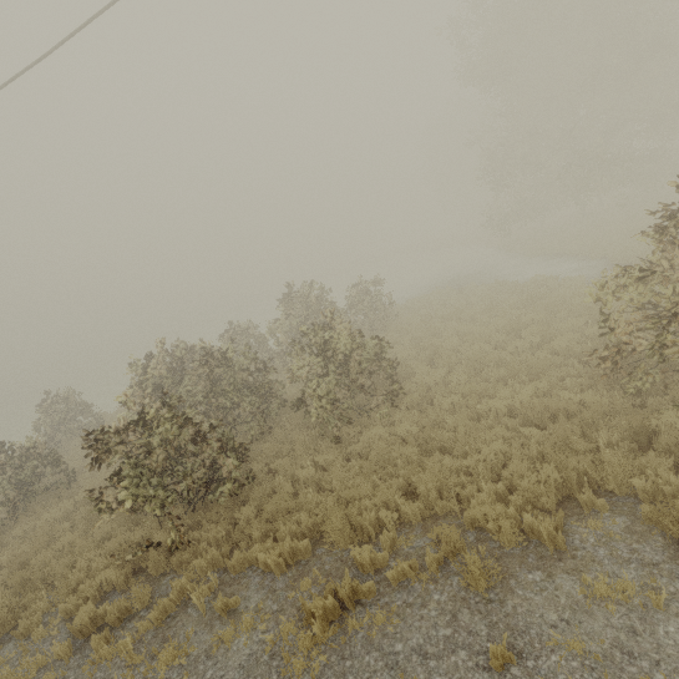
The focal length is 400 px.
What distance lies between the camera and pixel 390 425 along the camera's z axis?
33.3 ft

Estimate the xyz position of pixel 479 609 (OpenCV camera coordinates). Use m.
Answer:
(1.67, 3.26, 4.67)

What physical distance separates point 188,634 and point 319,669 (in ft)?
7.75

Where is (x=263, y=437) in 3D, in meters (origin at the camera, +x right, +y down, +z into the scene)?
(-2.36, 3.06, 12.04)

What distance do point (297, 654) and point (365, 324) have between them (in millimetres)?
16171

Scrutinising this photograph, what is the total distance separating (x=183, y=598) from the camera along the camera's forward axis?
643 centimetres

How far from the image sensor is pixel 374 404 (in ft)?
36.8

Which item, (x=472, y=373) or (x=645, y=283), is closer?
(x=645, y=283)

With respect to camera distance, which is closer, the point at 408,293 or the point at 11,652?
the point at 11,652

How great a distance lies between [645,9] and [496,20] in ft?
24.8

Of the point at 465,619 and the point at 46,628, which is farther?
the point at 46,628

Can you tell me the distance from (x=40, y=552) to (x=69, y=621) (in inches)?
131

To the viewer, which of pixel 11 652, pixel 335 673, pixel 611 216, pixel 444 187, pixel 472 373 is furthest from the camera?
pixel 444 187

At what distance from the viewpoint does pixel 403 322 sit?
1954 centimetres

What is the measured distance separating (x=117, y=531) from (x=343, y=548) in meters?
6.18

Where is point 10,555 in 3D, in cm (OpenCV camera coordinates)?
(-853, 560, 968)

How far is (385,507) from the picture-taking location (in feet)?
23.2

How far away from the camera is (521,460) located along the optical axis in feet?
23.1

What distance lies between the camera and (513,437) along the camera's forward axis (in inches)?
311

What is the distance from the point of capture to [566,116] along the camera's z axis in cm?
2786

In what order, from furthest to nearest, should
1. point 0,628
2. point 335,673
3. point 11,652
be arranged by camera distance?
point 0,628
point 11,652
point 335,673

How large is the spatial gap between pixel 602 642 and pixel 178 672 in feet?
17.0
